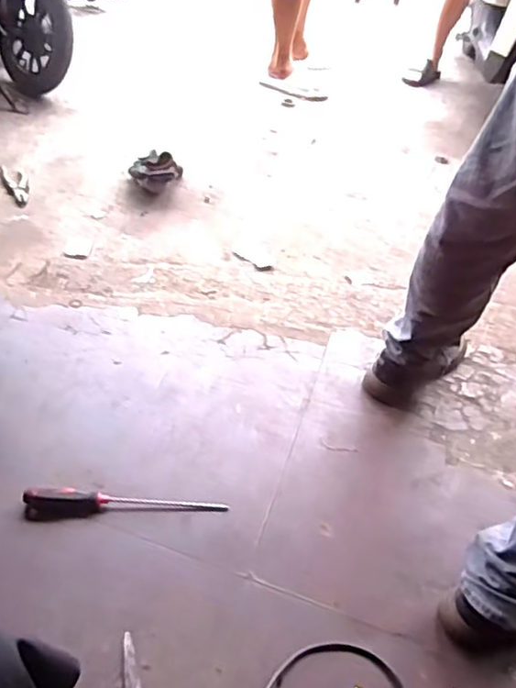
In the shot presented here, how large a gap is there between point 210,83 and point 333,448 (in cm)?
178.9

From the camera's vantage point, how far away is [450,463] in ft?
3.564

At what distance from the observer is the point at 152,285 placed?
133.1cm

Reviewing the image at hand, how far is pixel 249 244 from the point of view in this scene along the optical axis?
156.7 centimetres

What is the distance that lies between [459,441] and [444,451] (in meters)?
0.040

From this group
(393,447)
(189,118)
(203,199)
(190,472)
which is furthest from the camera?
(189,118)

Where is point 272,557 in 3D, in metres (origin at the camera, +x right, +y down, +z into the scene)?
(0.019, 0.314, 0.905)

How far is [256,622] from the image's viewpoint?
83.4cm

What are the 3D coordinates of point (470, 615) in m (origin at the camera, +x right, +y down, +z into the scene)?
(0.287, 0.371, 0.854)

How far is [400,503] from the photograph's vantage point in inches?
39.74

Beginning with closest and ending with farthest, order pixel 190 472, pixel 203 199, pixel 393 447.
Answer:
pixel 190 472, pixel 393 447, pixel 203 199

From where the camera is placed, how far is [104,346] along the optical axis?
1.162m

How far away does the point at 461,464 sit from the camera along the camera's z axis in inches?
42.80

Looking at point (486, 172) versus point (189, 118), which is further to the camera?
point (189, 118)

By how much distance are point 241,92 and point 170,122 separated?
0.412m

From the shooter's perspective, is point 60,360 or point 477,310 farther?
point 60,360

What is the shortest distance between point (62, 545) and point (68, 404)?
26.5 centimetres

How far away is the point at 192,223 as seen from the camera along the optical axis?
1.608 meters

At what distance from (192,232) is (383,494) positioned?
2.794 ft

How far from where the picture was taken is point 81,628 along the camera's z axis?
773 mm

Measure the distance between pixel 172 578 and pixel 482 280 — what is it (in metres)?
0.617

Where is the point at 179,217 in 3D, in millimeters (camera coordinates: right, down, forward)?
(-210, -324, 1622)
